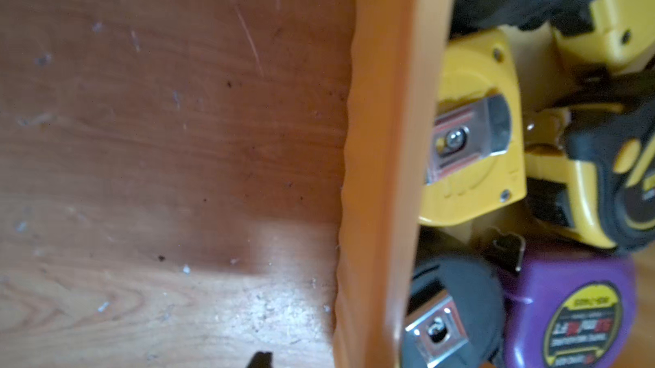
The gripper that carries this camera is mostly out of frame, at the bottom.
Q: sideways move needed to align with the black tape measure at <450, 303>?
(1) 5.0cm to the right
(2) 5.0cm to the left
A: 1
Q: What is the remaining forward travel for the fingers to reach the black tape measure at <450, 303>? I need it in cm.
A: 1.0cm
